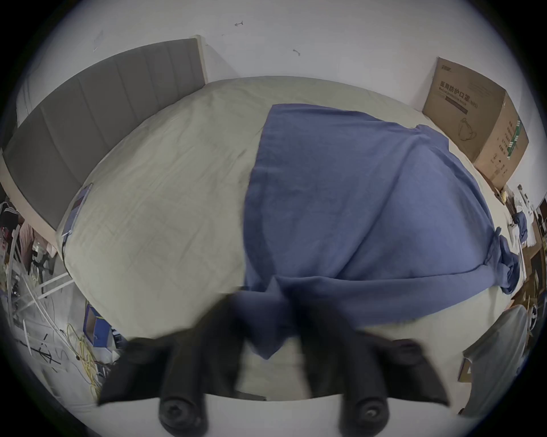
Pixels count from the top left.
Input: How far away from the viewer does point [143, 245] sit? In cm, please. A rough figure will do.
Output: 15
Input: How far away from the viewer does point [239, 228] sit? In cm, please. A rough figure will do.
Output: 16
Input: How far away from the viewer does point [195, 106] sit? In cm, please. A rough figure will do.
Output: 41
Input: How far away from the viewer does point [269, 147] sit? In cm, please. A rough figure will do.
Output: 23
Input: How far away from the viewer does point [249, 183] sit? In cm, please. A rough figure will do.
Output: 19
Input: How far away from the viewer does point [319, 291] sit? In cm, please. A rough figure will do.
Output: 12
